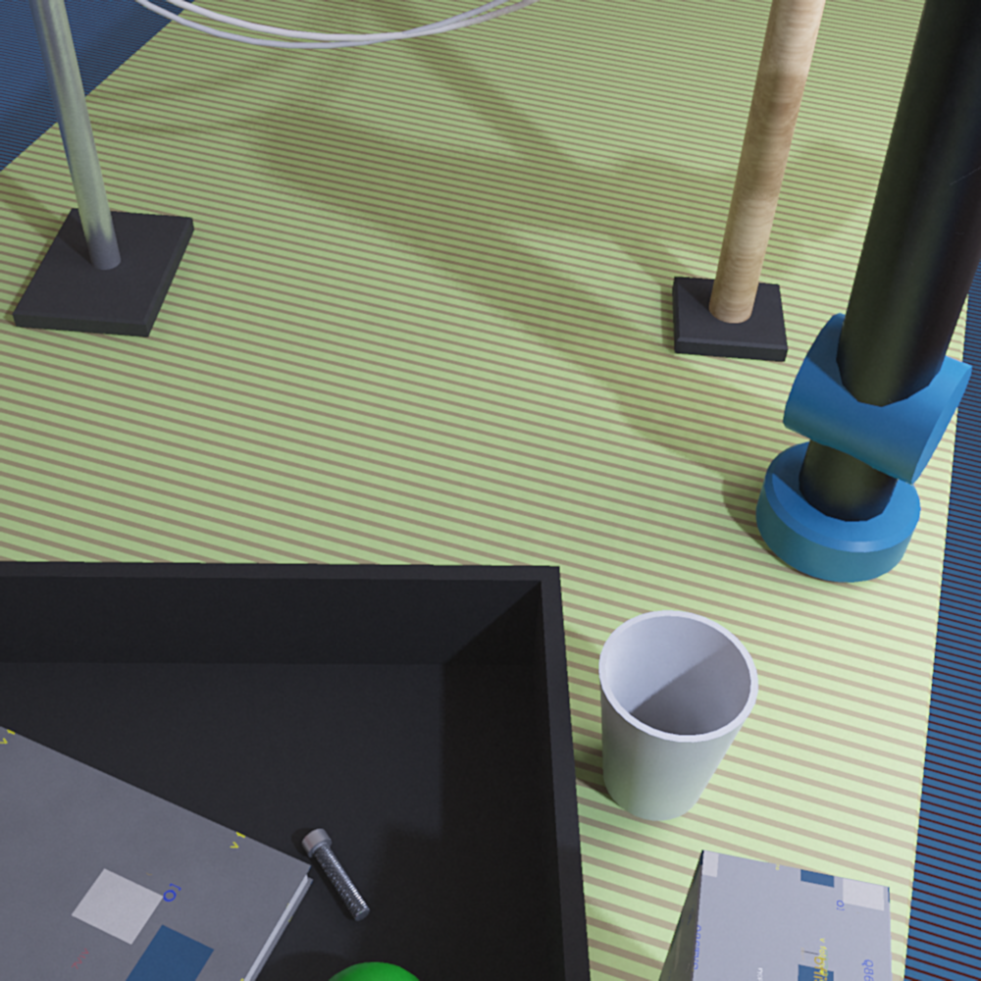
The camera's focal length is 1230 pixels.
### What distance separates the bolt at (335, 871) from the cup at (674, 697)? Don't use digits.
nineteen centimetres

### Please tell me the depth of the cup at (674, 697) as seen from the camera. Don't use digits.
sixty-two centimetres

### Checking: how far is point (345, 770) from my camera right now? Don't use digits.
sixty-two centimetres

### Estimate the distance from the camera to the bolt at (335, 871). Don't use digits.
fifty-seven centimetres

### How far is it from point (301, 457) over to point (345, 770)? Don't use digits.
twenty-three centimetres

